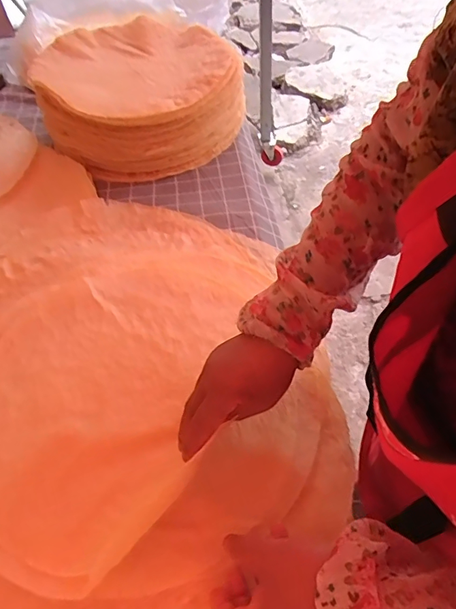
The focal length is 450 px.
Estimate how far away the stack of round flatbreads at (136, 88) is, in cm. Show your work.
Edges: (26, 78), (244, 78)
Physical size ≈ 41.0 cm
Size in the image = 244 - 26 = 218 px
Depth = focal length · physical size / size in the image = 450 · 41.0 / 218 = 84.6 cm
